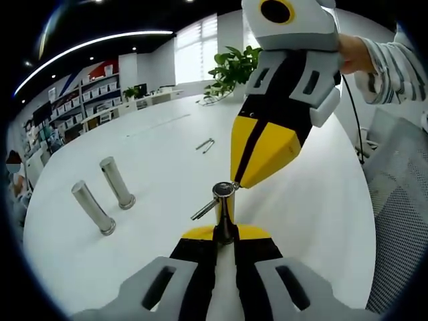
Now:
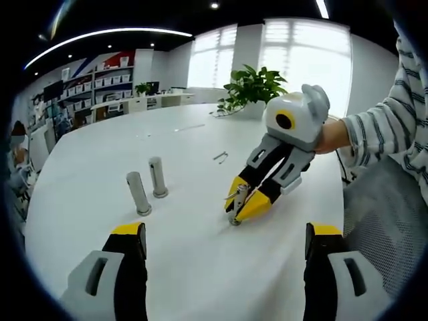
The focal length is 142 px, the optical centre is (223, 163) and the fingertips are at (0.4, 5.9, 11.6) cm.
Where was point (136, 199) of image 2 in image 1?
[91, 215]
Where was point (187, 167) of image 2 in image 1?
[164, 164]
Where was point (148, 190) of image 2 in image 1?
[112, 202]
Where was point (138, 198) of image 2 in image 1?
[93, 214]
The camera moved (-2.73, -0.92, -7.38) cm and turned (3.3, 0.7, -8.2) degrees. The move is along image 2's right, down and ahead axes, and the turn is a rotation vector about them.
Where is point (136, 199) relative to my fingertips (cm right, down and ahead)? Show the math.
Same point in image 1: (91, 215)
Lens distortion: too large to triangulate
Depth by eye: about 16.0 cm
Right of the camera: about -11.7 cm
Down from the camera: about 4.9 cm
From the fingertips = (right, down, depth) - fingertips = (-11.7, 4.9, 16.0) - (0.4, 5.9, 11.6) = (-12.1, -1.0, 4.4) cm
Would closing now pinch that exact spot? no
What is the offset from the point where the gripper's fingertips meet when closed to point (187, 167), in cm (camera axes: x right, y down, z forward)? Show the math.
Same point in image 1: (164, 164)
Lens distortion: too large to triangulate
Depth by eye: about 30.0 cm
Right of the camera: about -7.8 cm
Down from the camera: about 0.9 cm
From the fingertips = (right, down, depth) - fingertips = (-7.8, 0.9, 30.0) - (0.4, 5.9, 11.6) = (-8.2, -5.0, 18.4) cm
Would closing now pinch that exact spot? no
